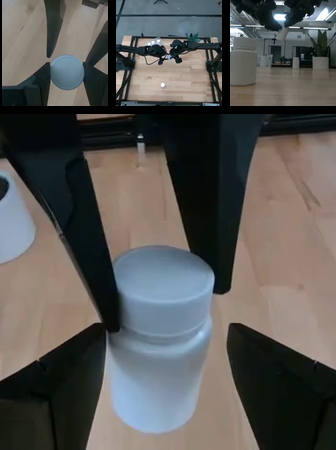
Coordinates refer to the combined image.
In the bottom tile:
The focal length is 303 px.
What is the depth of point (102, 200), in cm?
42.7
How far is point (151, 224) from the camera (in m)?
0.390
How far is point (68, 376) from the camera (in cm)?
6.9
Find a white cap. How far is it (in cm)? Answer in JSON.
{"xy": [164, 288], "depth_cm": 9.4}
